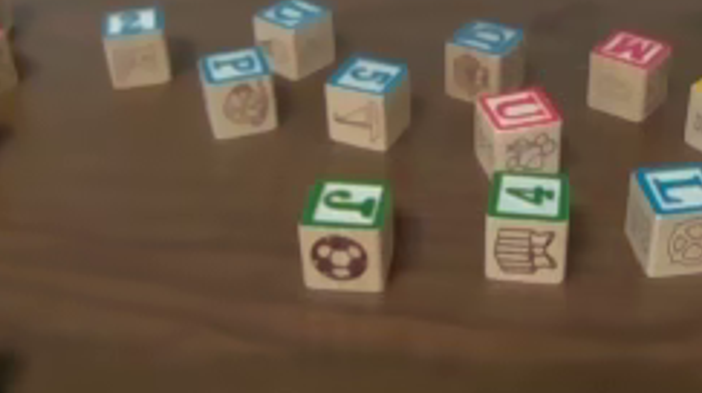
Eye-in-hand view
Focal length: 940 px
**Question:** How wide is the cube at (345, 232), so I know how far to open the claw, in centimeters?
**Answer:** 3.3 centimeters

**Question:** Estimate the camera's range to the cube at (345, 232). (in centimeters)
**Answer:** 33.9 centimeters

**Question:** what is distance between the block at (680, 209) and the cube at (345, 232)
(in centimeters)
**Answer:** 12.3 centimeters

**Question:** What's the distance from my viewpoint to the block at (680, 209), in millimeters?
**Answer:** 347 millimeters

